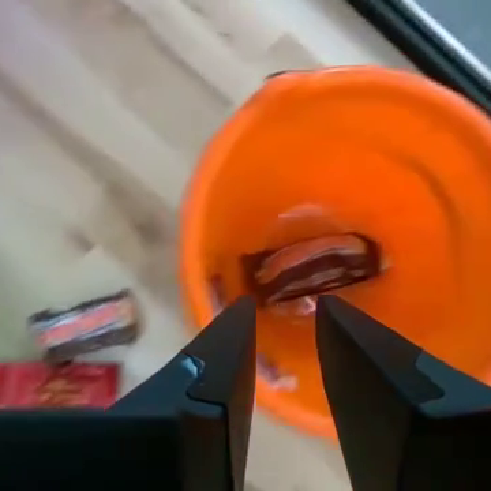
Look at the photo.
Prompt: Which side edge, left or right, could the dark brown candy bar @ (325, 263) reach with the shorter sideways trip?
Response: right

Prompt: Suppose someone pokes the orange basket @ (358, 142) so it slides left in the picture; does it go away from the centre or toward the centre of the frame?
Response: toward the centre

